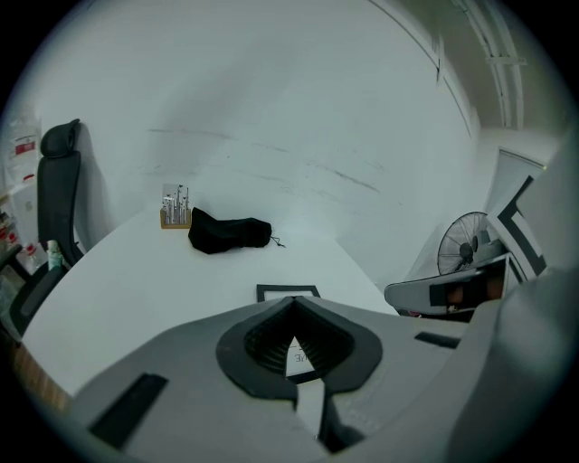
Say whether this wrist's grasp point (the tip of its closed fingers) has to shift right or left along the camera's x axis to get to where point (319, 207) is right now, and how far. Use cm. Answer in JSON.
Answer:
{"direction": "right", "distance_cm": 12.6}

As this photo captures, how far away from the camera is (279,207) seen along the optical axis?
557 millimetres

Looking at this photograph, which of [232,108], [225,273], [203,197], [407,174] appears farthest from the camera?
[407,174]

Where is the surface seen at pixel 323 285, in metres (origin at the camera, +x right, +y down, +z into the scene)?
(0.098, 0.165, 0.377)

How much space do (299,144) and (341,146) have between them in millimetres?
176

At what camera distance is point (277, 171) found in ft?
1.612

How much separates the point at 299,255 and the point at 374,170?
0.526 metres

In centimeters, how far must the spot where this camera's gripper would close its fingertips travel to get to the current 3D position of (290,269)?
30.0

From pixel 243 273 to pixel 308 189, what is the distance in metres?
0.403

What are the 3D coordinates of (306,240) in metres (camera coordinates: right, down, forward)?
(0.073, 0.050, 0.600)

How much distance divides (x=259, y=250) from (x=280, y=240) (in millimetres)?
113

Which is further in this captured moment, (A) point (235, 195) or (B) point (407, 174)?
(B) point (407, 174)

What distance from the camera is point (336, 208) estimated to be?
0.617 metres

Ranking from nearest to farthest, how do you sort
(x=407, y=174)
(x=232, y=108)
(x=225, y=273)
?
1. (x=225, y=273)
2. (x=232, y=108)
3. (x=407, y=174)

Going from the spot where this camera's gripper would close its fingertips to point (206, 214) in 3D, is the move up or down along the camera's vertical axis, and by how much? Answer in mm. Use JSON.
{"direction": "up", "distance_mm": 105}

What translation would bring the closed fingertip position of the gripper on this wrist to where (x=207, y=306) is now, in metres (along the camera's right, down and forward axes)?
(-0.171, 0.101, 0.118)

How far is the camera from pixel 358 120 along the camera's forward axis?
0.442 metres

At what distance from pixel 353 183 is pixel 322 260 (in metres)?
0.377

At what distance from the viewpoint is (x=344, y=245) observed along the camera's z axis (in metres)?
0.734

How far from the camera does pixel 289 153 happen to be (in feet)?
1.541

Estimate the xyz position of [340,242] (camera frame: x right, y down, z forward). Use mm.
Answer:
(277, 77, 719)

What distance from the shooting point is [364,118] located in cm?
43.8

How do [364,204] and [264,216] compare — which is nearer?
[264,216]

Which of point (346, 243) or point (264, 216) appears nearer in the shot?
point (264, 216)

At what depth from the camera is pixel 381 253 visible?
0.855 meters

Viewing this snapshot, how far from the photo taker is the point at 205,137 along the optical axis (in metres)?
0.381

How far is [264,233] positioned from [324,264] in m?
0.240
